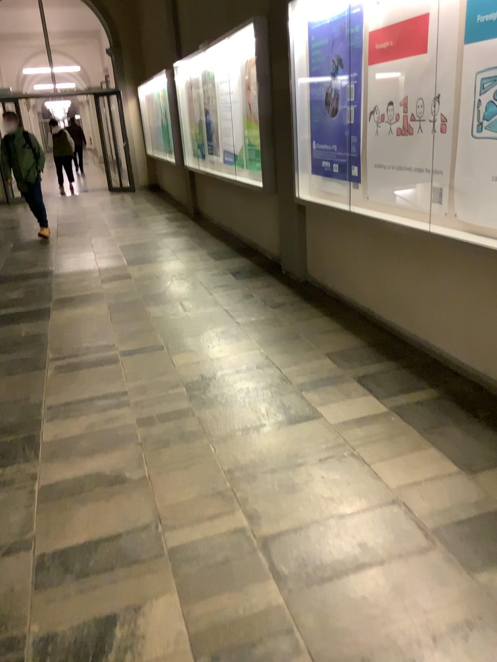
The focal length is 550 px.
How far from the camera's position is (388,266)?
360 cm

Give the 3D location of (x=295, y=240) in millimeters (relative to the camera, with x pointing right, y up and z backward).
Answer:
(416, 726, -4793)

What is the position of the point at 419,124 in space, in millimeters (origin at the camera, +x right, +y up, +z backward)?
(915, 1063, -2926)

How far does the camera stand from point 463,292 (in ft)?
9.45

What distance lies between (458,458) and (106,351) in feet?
7.61

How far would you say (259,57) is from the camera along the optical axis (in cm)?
484

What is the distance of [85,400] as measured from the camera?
304 cm

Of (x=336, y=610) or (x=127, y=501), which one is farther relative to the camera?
(x=127, y=501)

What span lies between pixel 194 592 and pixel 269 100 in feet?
13.4

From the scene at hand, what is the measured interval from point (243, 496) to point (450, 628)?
87 centimetres

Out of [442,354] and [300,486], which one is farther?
[442,354]

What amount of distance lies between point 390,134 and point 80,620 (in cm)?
287

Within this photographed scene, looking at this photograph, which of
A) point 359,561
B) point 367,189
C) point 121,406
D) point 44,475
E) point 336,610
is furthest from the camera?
point 367,189

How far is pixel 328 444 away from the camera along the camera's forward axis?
248 cm

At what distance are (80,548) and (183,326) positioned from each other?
221 centimetres

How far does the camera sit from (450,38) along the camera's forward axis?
103 inches

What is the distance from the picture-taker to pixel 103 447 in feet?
8.45

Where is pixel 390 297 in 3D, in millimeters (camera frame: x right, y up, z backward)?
(944, 174, -3619)

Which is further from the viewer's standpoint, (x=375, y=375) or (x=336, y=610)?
(x=375, y=375)

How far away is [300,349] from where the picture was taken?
3531 millimetres

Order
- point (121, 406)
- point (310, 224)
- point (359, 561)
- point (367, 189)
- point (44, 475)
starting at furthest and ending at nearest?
point (310, 224) > point (367, 189) > point (121, 406) > point (44, 475) > point (359, 561)

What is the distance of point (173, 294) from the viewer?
185 inches

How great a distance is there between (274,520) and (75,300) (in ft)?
10.8
